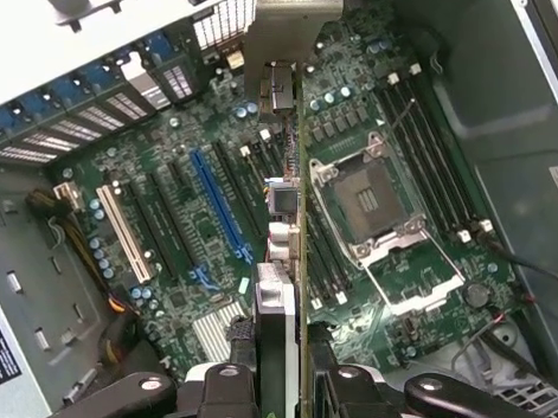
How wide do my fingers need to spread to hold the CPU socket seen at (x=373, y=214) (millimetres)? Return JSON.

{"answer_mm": 72}

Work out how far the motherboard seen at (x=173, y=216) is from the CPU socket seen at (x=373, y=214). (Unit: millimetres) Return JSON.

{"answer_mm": 170}

